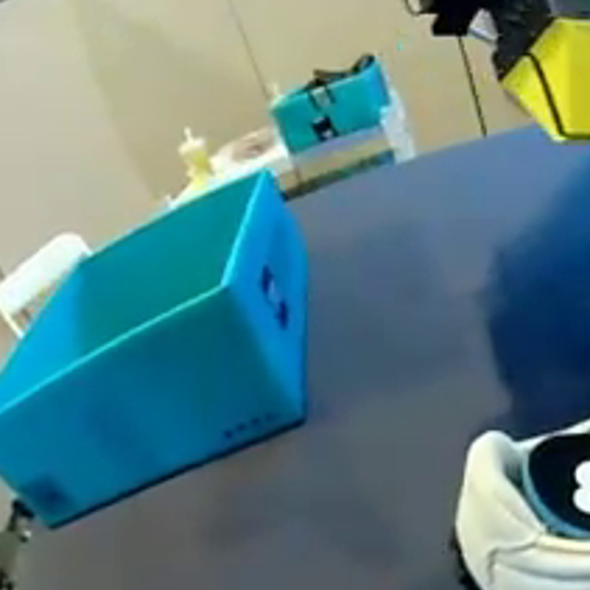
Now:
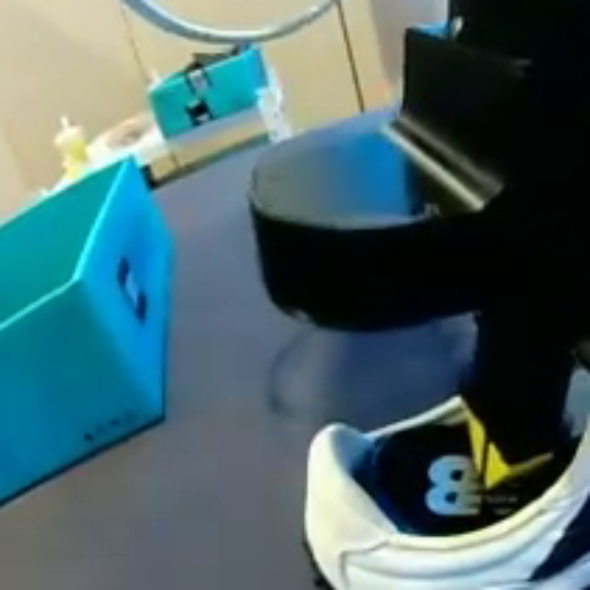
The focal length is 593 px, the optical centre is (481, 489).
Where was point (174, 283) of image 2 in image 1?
[310, 292]
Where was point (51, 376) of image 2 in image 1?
[196, 374]
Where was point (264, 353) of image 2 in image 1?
[410, 363]
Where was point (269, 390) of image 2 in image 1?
[418, 398]
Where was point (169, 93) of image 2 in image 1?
[292, 108]
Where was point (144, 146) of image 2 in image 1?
[269, 160]
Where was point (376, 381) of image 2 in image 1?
[514, 397]
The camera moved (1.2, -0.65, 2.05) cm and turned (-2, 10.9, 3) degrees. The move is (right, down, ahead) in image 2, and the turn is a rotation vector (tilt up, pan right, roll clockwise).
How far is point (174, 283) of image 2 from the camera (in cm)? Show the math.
Match in image 1: (310, 292)
Lens distortion: too large to triangulate
Depth ≈ 55.7 cm
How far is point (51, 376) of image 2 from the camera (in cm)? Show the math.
Match in image 1: (196, 374)
Lens distortion: too large to triangulate
Depth ≈ 34.0 cm
